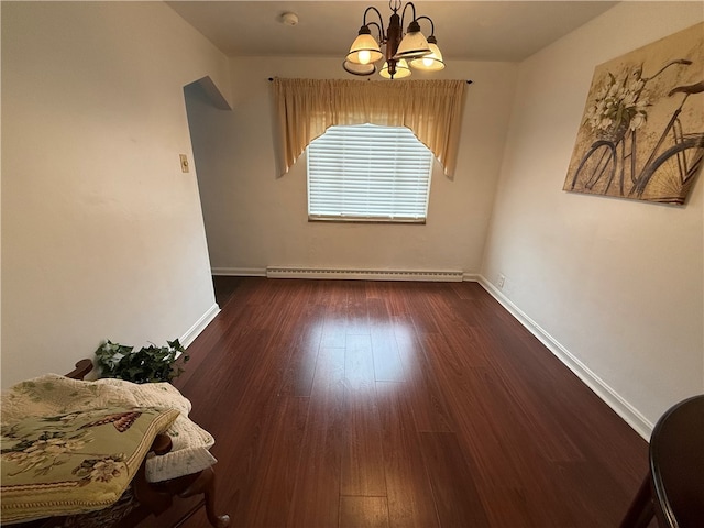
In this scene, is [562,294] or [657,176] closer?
[657,176]

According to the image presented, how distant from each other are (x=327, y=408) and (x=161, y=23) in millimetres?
2639

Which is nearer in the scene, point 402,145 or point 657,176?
point 657,176

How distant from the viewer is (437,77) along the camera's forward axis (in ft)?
8.99

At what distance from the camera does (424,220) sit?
3.25m

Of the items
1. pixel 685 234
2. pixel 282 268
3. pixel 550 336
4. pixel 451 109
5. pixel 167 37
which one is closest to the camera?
pixel 685 234

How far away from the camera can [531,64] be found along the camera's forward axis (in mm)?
2549

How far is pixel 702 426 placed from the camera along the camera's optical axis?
27.0 inches

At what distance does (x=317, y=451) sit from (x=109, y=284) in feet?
4.52

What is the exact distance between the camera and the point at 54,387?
2.93 feet

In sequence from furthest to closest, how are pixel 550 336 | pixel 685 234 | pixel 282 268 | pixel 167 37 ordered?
pixel 282 268
pixel 550 336
pixel 167 37
pixel 685 234

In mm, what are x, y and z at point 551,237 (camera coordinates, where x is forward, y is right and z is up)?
(2246, 1641, 221)

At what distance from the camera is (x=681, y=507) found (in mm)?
558

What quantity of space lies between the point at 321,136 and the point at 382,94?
0.75 m

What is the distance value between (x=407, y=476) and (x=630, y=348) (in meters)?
1.48

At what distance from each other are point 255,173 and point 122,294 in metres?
1.94

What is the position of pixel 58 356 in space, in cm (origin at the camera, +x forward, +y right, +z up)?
(118, -127, -40)

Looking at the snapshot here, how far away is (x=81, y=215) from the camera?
4.17ft

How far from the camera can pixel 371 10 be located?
189 cm

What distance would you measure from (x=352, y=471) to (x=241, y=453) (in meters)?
0.55

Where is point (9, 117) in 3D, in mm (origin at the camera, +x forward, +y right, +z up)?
(988, -1239, 531)

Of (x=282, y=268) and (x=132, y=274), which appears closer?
(x=132, y=274)

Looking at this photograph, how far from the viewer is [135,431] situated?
2.33 ft
